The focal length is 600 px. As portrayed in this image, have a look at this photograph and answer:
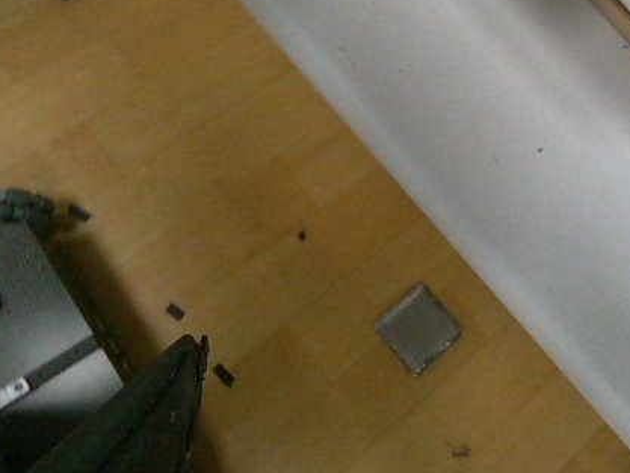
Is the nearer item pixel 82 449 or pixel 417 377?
pixel 82 449

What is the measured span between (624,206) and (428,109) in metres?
0.116

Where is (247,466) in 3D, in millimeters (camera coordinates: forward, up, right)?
(1003, -369, -107)

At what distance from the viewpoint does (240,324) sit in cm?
104.8

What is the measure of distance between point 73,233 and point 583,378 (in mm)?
939

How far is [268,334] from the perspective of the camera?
1.047 meters

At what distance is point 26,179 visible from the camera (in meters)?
1.068

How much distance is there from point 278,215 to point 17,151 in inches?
18.06

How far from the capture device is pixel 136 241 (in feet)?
3.488

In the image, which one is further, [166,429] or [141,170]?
[141,170]

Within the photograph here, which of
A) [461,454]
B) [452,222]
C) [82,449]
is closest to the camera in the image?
[82,449]

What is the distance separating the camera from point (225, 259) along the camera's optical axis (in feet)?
3.502

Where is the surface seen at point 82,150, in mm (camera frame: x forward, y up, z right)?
(1085, 152, -404)

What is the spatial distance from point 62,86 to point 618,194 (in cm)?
103.4

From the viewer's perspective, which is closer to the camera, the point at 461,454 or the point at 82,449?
the point at 82,449

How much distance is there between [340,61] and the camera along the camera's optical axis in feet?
1.004

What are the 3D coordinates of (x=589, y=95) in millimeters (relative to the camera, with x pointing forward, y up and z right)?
(315, 78, 152)

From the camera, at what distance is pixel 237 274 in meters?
1.064

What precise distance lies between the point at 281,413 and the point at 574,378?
784 millimetres

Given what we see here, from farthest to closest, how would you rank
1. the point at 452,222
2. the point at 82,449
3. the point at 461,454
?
the point at 461,454 → the point at 452,222 → the point at 82,449

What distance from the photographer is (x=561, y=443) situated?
3.359 ft

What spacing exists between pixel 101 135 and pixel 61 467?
1095 millimetres

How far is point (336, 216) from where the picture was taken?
3.566 feet
